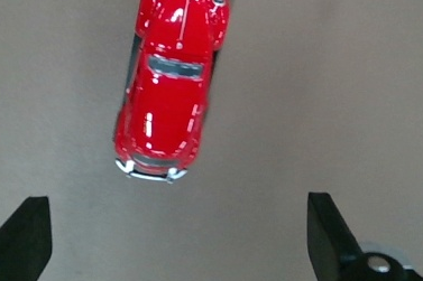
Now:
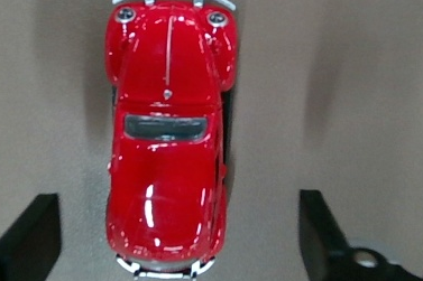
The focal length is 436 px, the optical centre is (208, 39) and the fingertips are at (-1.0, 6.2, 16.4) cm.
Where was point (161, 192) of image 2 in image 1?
[163, 111]
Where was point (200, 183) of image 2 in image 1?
[190, 110]
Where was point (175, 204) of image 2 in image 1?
[173, 120]
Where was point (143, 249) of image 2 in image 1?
[141, 149]
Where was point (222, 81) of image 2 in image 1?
[215, 43]
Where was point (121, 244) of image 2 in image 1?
[128, 144]
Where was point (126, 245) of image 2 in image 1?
[132, 144]
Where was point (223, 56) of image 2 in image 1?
[218, 26]
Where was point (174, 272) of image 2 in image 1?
[156, 175]
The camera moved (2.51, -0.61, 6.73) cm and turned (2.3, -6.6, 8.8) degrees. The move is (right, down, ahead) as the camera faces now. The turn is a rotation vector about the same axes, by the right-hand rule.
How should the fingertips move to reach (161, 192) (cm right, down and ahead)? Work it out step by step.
In image 1: (163, 111)
Lens distortion: small
Corrected for the turn = (163, 111) rotated by (-2.3, 6.6, -8.8) degrees = (226, 131)
Disparity in x = 226 − 161 = 65 px
Pixels from centre = 226 − 208 = 18 px
Depth = (focal length × move right − pixels from centre × move ahead) / disparity = (436 × 2.51 − 18 × 6.73) / 65 = (1094.36 − 121.14) / 65 = 973.22 / 65 = 15.0 cm
Right of the camera = (x − centre x) × depth / focal length = (161 − 208) × 15.0 / 436 = -1.6 cm
Down from the camera = (y − centre y) × depth / focal length = (192 − 39) × 15.0 / 436 = 5.3 cm
From the fingertips = (right, down, depth) − fingertips = (-1.6, 5.3, 15.0) − (-1.0, 6.2, 16.4) = (-0.6, -0.9, -1.4) cm
Is that point where the fingertips would close? maybe
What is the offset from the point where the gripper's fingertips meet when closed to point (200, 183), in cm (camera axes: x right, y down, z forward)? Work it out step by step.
In image 1: (190, 110)
Lens distortion: small
Corrected for the turn = (190, 110) rotated by (-2.3, 6.6, -8.8) degrees = (253, 126)
Disparity in y = 126 − 183 = -57 px
Pixels from centre = 126 − 39 = 87 px
Depth = (focal length × move down − pixels from centre × move ahead) / disparity = (436 × (-0.61) − 87 × 6.73) / (-57) = (-265.96 − 585.51) / (-57) = -851.47 / (-57) = 14.9 cm
Right of the camera = (x − centre x) × depth / focal length = (200 − 208) × 14.9 / 436 = -0.3 cm
Down from the camera = (y − centre y) × depth / focal length = (183 − 39) × 14.9 / 436 = 4.9 cm
From the fingertips = (right, down, depth) − fingertips = (-0.3, 4.9, 14.9) − (-1.0, 6.2, 16.4) = (0.7, -1.3, -1.5) cm
Is that point where the fingertips would close? maybe
